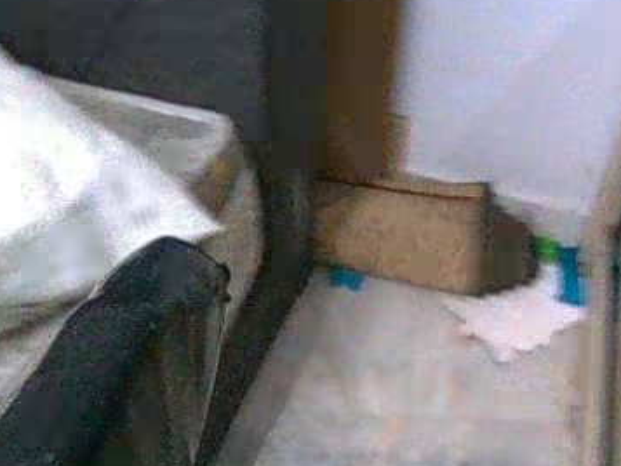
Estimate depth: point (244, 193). It's 84.7 cm away.
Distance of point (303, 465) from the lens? Point (303, 465) sits about 90.1 cm away.
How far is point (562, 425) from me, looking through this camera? 94.0 cm or so.
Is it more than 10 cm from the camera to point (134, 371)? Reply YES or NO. NO
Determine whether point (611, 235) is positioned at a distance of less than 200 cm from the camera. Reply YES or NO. YES
